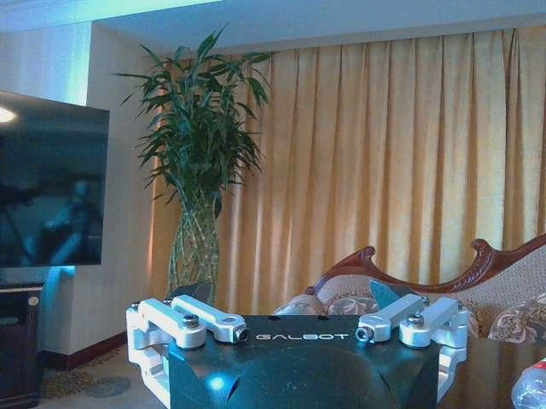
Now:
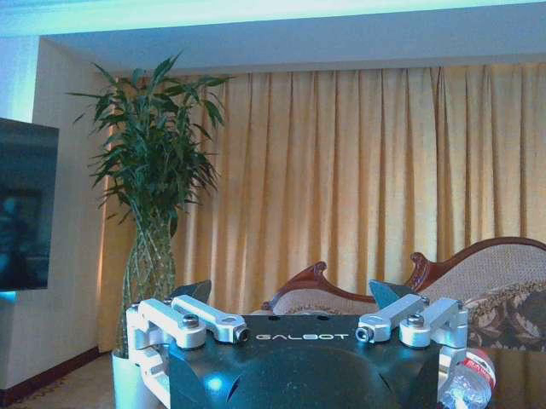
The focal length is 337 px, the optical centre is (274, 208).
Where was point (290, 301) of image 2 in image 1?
[335, 286]
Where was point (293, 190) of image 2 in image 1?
[341, 171]
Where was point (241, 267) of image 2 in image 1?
[285, 250]
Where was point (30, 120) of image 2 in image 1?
[84, 103]
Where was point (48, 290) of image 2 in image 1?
[102, 266]
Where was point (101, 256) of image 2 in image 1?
[151, 236]
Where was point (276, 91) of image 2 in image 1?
[324, 66]
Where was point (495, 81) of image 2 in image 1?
out of view
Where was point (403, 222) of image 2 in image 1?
[463, 206]
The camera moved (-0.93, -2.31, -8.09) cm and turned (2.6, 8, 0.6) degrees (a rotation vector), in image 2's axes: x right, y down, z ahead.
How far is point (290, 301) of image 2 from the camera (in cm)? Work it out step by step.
Same point in image 1: (335, 286)
Lens distortion: small
With the camera's turn undone = (335, 286) rotated by (-2.6, -8, -0.6) degrees = (289, 301)
Parallax in x = 289 - 290 = -1 px, too small to triangulate
Depth ~ 195.2 cm
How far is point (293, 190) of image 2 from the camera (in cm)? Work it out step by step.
Same point in image 1: (341, 171)
Lens distortion: small
With the camera's turn undone = (341, 171) rotated by (-2.6, -8, -0.6) degrees = (293, 187)
Parallax in y = 187 - 190 = -3 px, too small to triangulate
Depth ~ 263.2 cm
